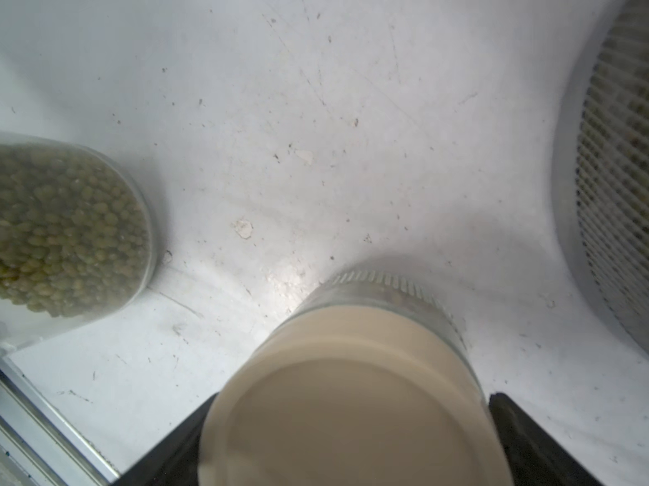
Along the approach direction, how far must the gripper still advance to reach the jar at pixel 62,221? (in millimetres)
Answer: 40 mm.
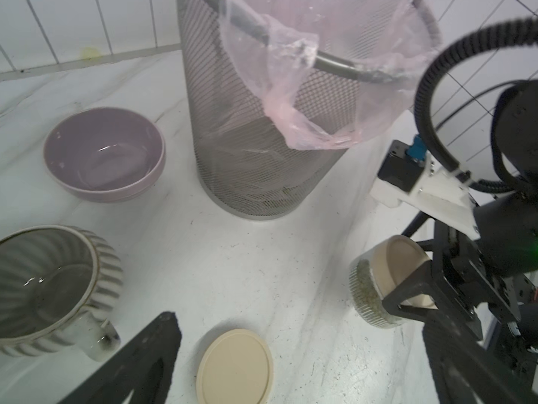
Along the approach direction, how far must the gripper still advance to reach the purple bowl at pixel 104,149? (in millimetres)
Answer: 246 mm.
